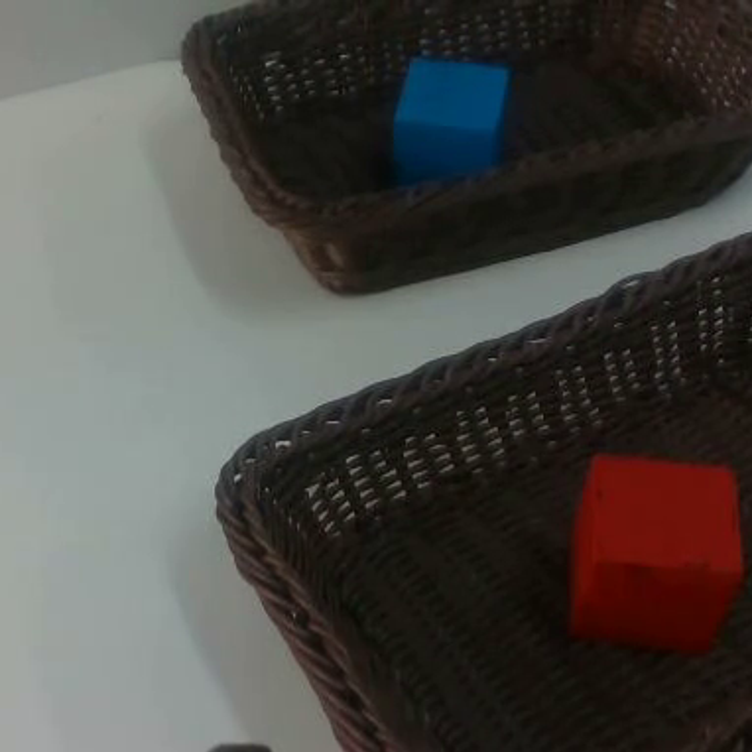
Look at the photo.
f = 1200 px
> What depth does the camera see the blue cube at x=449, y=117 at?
579 mm or so.
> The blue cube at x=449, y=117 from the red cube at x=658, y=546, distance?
Somewhere around 262 mm.
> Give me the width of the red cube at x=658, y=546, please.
Approximately 58 mm.
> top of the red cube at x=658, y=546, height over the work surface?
Its top is 60 mm up.
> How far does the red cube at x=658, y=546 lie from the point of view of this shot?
Close to 417 mm.
